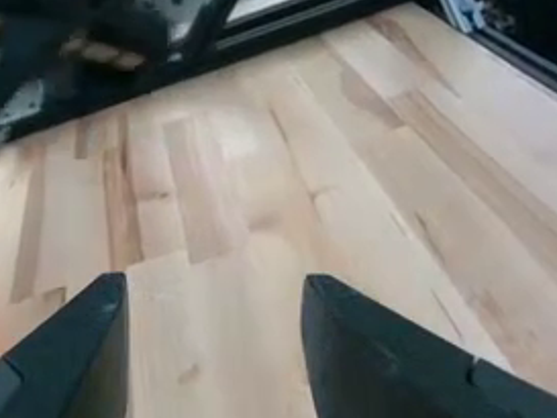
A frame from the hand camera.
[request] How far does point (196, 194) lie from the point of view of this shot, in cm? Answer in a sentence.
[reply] In this image, the depth of point (196, 194) is roughly 49.4 centimeters.
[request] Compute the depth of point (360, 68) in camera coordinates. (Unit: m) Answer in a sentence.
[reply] Point (360, 68) is at a depth of 0.597 meters.
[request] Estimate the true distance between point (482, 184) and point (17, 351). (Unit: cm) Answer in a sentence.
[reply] The actual distance between point (482, 184) and point (17, 351) is close to 38.9 centimeters.
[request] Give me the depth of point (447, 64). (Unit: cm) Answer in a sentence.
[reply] Point (447, 64) has a depth from the camera of 56.5 centimeters.
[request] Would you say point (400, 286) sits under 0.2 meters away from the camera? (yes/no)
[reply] no
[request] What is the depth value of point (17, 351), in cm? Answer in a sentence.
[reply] From the lens, point (17, 351) is about 7.3 centimeters away.
